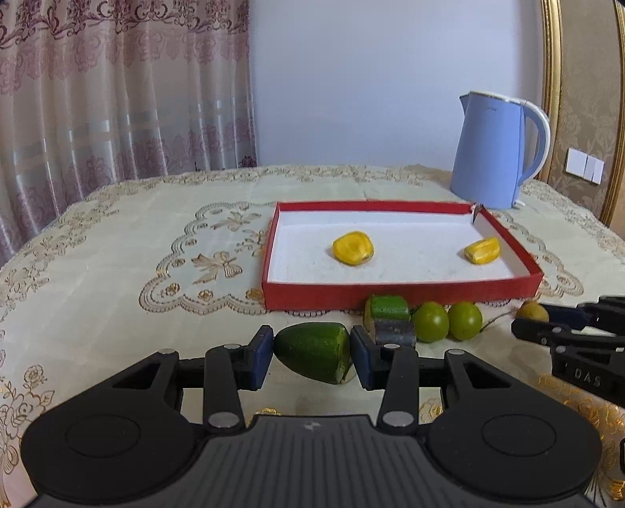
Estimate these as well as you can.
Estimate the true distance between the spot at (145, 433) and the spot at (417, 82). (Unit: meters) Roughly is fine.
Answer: ~1.33 meters
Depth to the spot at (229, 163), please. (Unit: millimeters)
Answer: ~1331 millimeters
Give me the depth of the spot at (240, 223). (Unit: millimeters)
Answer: ~442 millimeters
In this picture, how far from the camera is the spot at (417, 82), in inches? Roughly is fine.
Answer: ~41 inches
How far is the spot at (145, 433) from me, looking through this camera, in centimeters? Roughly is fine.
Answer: ~5 centimeters
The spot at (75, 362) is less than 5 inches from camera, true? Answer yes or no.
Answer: No
